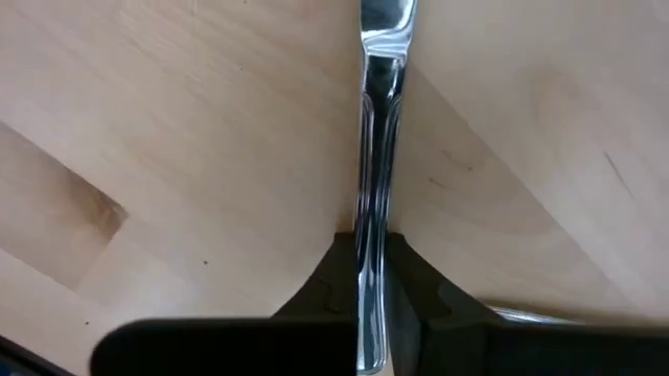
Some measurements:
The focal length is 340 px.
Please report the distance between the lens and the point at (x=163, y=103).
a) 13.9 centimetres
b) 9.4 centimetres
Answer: b) 9.4 centimetres
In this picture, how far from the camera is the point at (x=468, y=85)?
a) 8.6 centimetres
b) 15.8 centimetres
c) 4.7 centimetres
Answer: a) 8.6 centimetres
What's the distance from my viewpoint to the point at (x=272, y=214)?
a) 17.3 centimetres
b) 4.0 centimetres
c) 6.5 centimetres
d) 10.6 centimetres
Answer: d) 10.6 centimetres
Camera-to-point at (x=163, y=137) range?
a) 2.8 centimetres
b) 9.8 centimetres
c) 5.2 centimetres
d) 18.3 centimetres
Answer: b) 9.8 centimetres
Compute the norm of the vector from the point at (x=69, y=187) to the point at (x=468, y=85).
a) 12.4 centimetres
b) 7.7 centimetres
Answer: a) 12.4 centimetres
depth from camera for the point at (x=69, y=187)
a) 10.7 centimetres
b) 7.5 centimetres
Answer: a) 10.7 centimetres
